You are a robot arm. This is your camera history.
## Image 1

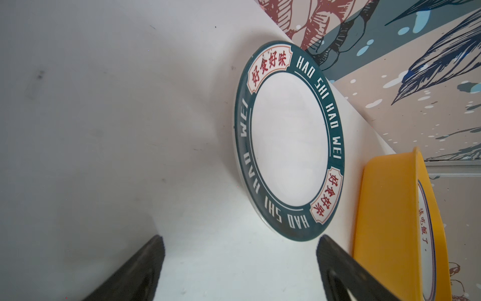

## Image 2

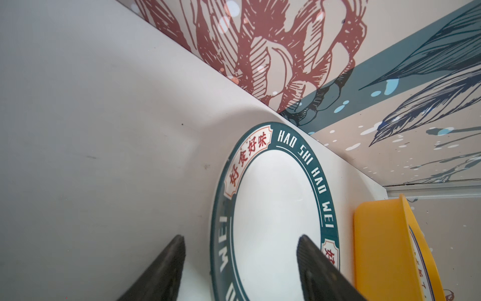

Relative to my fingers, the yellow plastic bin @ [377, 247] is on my right.
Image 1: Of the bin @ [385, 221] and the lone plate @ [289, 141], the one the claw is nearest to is the lone plate.
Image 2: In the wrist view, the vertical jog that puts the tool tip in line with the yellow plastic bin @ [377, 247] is 13.9 cm down.
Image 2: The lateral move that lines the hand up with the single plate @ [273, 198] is 3.3 cm to the right.
